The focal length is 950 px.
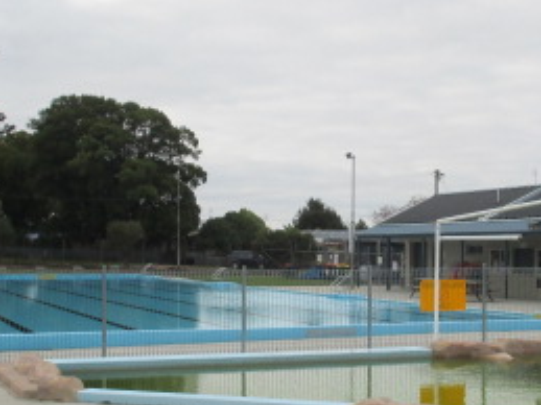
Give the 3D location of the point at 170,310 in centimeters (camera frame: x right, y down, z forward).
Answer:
(-354, 388, 3426)

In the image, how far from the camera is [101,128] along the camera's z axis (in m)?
76.7

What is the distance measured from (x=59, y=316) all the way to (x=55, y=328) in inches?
154

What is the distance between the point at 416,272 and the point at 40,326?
1688 cm

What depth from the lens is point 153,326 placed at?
28.5m

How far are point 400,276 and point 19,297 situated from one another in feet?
55.1

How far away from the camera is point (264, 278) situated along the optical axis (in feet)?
126

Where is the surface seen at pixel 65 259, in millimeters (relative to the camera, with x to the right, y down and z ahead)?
(-15257, 4422, 73074)

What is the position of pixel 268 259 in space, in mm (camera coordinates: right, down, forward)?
(-92, 4499, 73683)

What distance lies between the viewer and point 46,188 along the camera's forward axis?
258 feet

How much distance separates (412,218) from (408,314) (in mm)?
23777

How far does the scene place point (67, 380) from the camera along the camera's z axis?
510 inches

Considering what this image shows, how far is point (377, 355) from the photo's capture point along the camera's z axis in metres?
18.7

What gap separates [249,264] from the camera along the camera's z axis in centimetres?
7172

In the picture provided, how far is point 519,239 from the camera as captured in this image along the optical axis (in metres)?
40.6

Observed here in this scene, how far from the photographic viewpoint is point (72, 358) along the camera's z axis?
1792 cm

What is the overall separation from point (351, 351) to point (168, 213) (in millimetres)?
58362
